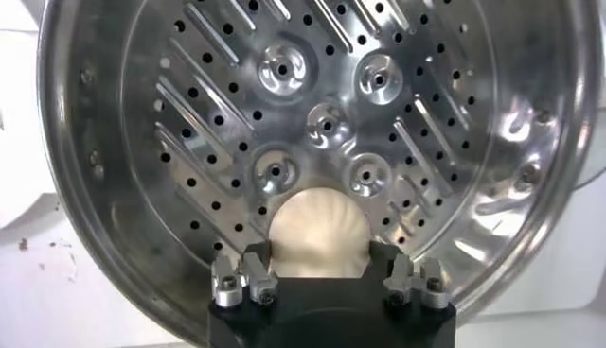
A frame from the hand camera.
From the look of it, the point at (534, 308) is 513 millimetres from the camera.
From the viewpoint of this photo, the point at (506, 142) is 237 millimetres away.
The camera is separated from the point at (216, 145) by 219 millimetres.
The camera sees the point at (490, 257) at a depth of 219 millimetres.
When the point at (384, 128) and the point at (140, 41) are compared by distance to the camera, the closer is the point at (140, 41).
